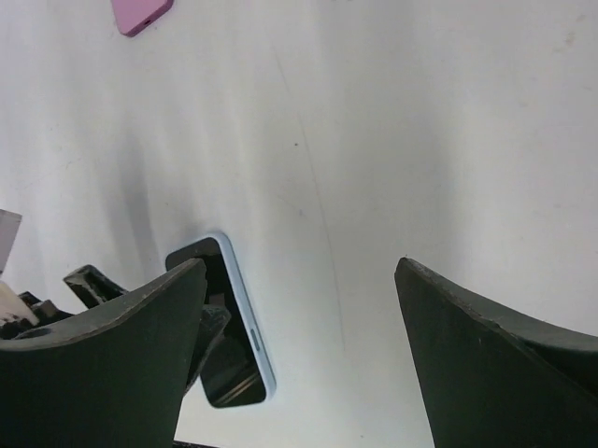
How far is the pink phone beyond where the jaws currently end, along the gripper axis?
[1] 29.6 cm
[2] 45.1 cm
1

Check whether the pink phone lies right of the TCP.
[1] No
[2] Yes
1

